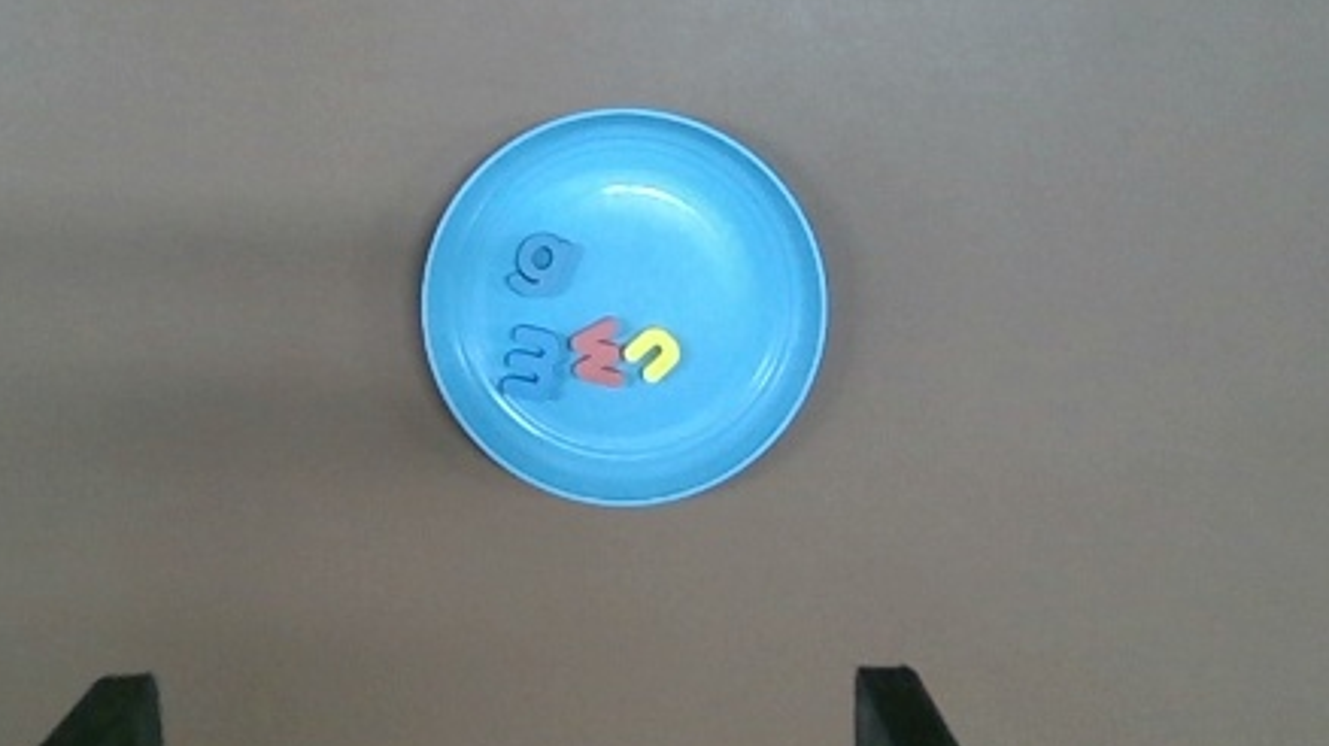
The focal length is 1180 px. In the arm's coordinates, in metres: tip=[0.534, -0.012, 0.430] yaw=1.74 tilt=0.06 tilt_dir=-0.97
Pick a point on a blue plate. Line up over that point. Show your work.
Blue plate: at (626, 271)
Where the gripper would land: (602, 260)
Offset right in the image ~ 0.012 m
Offset up in the image ~ -0.005 m
Image right, in the arm's axes = (cos(yaw), sin(yaw)) = (cos(1.74), sin(1.74)) = (-0.168, 0.986)
Image up, in the arm's axes = (-sin(yaw), cos(yaw)) = (-0.986, -0.168)
Move = offset right * image right + offset up * image up = 0.012 * (-0.168, 0.986) + (-0.005) * (-0.986, -0.168) = (0.003, 0.013) m
New position = tip + move = (0.534, -0.012) + (0.003, 0.013) = (0.537, 0.001) m
Length of the move = sqrt(0.003**2 + 0.013**2) = 0.013 m
Lined up to begin with (within 0.02 m)? 0.013 < 0.02, so yes
